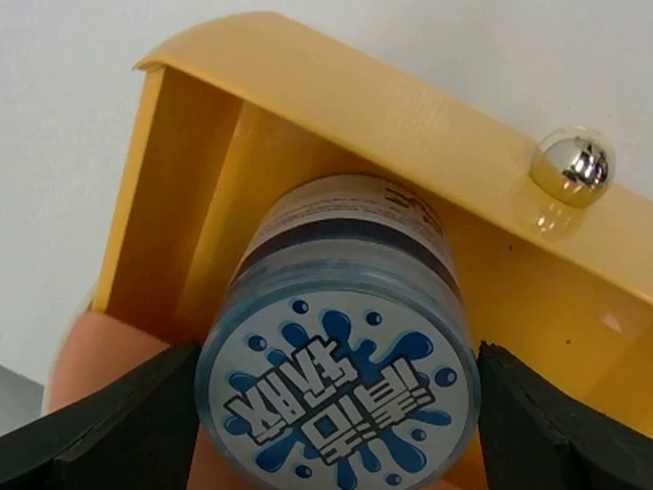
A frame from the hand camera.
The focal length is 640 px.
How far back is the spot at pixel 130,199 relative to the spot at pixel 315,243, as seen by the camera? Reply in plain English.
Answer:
Roughly 3.3 centimeters.
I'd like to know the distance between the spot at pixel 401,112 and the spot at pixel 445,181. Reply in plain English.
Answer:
roughly 3.6 centimeters
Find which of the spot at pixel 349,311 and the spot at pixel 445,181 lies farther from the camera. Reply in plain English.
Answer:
I'd go with the spot at pixel 445,181.
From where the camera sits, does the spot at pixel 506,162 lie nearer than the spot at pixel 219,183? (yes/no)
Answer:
Yes
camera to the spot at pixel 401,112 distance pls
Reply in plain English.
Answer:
Roughly 17.9 centimeters from the viewpoint.
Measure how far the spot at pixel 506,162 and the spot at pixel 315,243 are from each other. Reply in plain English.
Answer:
Roughly 7.2 centimeters in a straight line.
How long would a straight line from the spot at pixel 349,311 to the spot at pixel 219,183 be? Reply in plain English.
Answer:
It comes to 12.9 centimeters.
